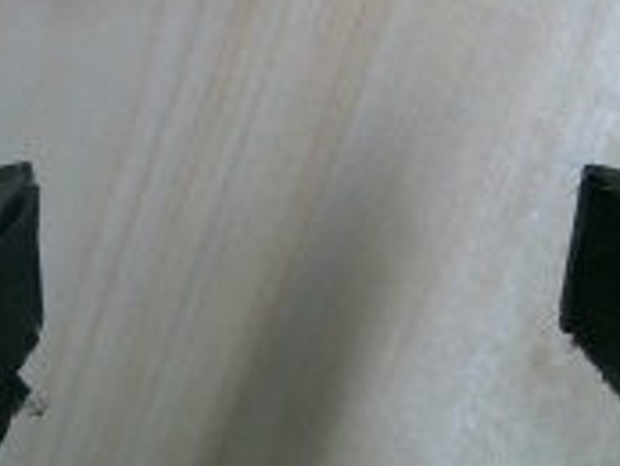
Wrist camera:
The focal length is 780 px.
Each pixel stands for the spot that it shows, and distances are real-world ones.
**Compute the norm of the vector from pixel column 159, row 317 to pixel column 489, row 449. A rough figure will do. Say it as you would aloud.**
sixty-seven millimetres

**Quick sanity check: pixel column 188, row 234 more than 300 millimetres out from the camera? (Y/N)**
N

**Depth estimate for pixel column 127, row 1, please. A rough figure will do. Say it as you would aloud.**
one hundred forty-seven millimetres

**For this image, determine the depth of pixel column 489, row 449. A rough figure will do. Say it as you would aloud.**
one hundred fifty-four millimetres

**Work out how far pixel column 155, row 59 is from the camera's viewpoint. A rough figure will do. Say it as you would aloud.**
one hundred forty-seven millimetres

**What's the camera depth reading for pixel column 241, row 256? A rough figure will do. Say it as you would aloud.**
one hundred forty-nine millimetres

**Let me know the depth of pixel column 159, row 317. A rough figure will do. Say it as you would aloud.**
one hundred forty-eight millimetres

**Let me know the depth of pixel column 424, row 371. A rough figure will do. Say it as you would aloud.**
one hundred fifty-two millimetres

